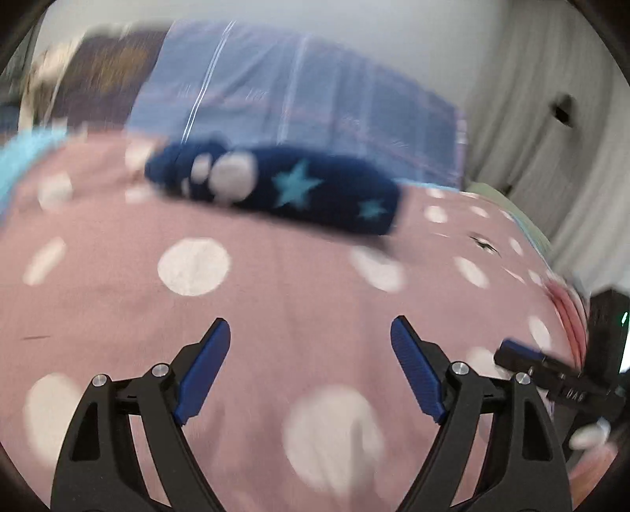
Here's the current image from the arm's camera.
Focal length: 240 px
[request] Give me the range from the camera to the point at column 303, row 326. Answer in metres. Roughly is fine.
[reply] approximately 0.17m
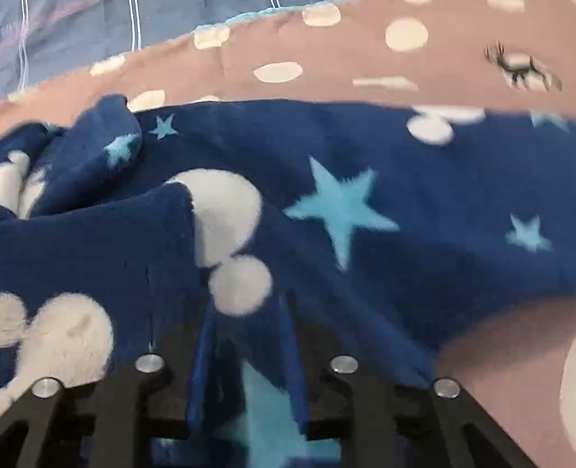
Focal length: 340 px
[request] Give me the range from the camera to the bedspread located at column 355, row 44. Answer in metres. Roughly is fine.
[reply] approximately 0.44m
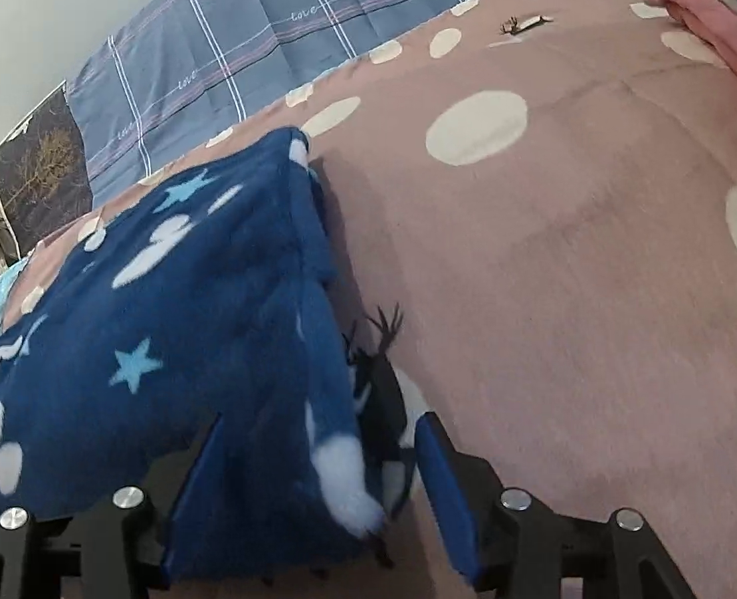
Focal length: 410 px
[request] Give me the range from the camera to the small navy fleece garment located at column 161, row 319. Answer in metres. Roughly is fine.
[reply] approximately 0.16m
